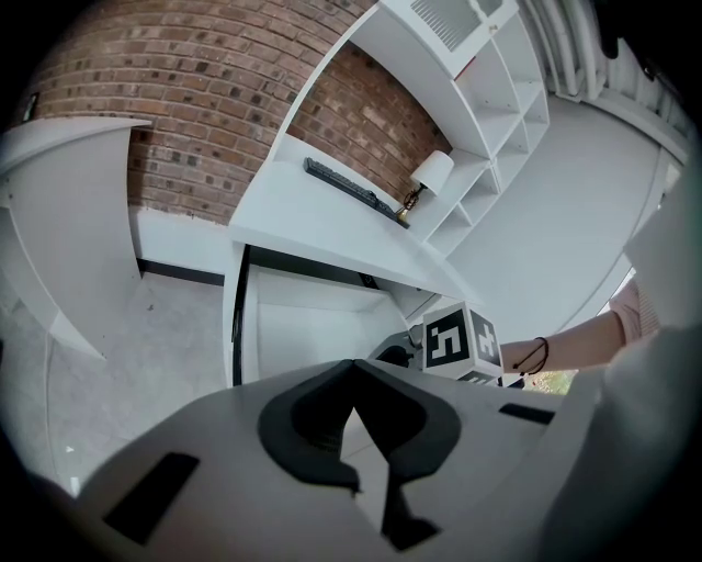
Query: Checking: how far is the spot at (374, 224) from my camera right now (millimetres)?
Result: 407 millimeters, roughly.
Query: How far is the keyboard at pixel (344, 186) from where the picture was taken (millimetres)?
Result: 529 millimeters from the camera.
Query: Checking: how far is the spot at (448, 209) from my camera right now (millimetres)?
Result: 658 millimeters.
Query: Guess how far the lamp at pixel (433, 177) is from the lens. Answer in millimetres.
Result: Approximately 602 millimeters.
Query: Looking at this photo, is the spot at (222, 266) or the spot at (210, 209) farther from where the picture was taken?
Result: The spot at (222, 266), by depth.
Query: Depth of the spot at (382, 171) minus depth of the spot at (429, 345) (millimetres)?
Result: 567 millimeters farther.
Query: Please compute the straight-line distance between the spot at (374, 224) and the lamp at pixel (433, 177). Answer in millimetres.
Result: Best guess: 467 millimeters.
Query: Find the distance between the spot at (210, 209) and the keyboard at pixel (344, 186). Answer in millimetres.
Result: They're about 608 millimeters apart.
